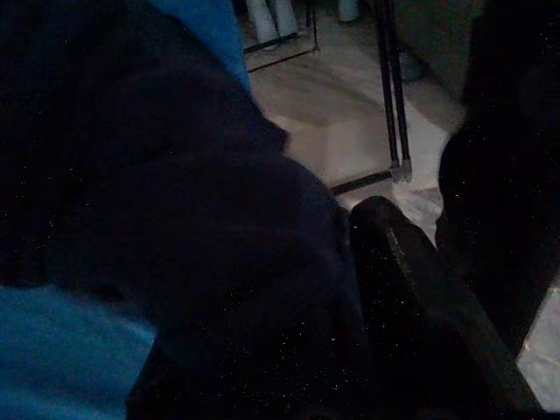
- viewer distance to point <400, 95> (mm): 774
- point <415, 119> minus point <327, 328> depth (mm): 830
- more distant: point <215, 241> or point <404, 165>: point <404, 165>
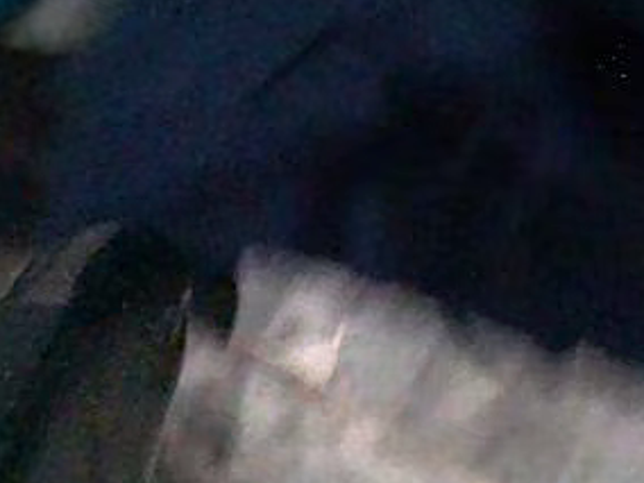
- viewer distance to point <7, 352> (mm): 72
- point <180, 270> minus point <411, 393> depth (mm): -937
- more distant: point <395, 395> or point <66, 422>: point <395, 395>
